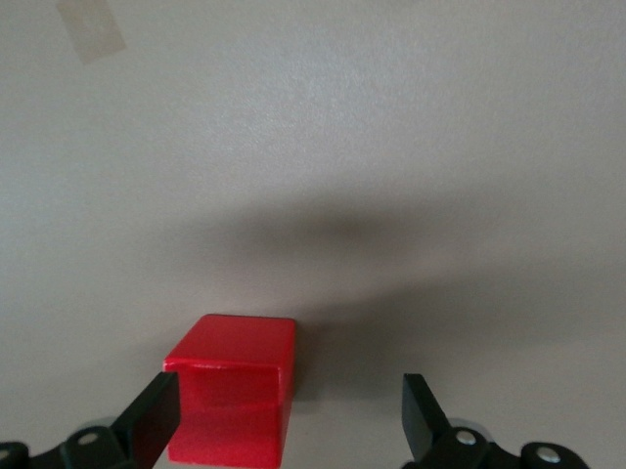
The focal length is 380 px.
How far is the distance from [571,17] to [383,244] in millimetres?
130

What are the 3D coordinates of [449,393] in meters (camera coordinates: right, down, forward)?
(0.071, 0.083, 0.202)

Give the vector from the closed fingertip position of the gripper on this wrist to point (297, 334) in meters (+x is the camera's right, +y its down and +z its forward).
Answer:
(0.001, -0.012, 0.034)

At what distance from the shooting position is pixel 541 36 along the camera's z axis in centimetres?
16.8

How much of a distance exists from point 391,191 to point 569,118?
8.8 cm

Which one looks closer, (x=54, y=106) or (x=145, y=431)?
(x=145, y=431)

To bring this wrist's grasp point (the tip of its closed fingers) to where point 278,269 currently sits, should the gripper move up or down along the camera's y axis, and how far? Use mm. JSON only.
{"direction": "up", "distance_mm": 47}

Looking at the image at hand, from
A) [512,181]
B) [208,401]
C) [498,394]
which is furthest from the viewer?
[498,394]

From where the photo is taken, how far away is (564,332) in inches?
7.61

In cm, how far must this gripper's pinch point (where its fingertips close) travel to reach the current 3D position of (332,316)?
4.3

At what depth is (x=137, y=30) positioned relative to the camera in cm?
17.3

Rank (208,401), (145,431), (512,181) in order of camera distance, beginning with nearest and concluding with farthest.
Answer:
(145,431), (208,401), (512,181)

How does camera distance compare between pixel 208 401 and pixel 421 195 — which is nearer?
pixel 208 401

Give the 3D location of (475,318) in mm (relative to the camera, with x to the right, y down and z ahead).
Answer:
(82, 41, 193)

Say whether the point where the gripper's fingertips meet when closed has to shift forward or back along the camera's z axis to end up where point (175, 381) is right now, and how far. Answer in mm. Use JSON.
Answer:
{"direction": "back", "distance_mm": 18}

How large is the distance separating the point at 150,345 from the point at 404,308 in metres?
0.136

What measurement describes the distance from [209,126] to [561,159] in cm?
16.7

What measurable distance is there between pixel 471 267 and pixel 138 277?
0.557 ft

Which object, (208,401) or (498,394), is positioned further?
(498,394)

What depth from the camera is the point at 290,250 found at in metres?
0.190

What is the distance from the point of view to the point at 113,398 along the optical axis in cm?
20.9

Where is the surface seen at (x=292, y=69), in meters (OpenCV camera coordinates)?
(-0.011, -0.078, 0.174)

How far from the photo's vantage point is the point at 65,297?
19.9 centimetres

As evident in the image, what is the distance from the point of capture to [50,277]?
0.645 ft

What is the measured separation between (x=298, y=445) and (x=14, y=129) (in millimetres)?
219

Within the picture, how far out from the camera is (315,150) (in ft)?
0.592

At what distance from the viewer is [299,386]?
0.669 ft
